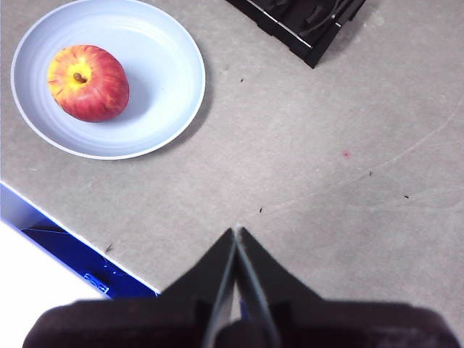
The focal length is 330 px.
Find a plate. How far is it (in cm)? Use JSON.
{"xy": [156, 64], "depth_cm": 39.3}
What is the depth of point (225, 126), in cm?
38.7
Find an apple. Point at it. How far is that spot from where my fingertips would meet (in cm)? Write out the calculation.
Where the fingertips would meet: pixel (237, 236), depth: about 13.4 cm
Apple: pixel (88, 83), depth: about 30.0 cm
Forward = object depth - fingertip depth = 30.0 - 13.4 = 16.6 cm
Right of the fingertips: about -13.6 cm
Down from the fingertips: about -10.8 cm
Total distance = sqrt(forward^2 + right^2 + down^2) = sqrt(16.6^2 + (-13.6)^2 + (-10.8)^2) = 24.0 cm
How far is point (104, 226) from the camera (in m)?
0.33
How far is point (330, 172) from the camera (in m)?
0.39
